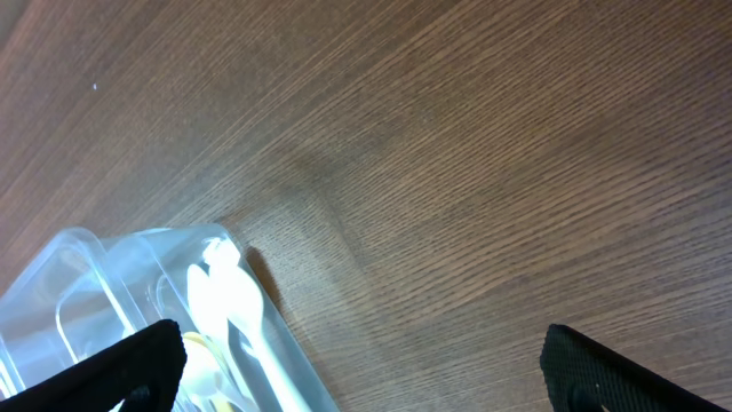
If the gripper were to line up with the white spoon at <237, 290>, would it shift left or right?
left

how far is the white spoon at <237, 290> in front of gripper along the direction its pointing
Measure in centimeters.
14.1

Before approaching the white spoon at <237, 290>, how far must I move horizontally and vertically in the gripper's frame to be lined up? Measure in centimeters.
left by 9.0 and down by 9.3

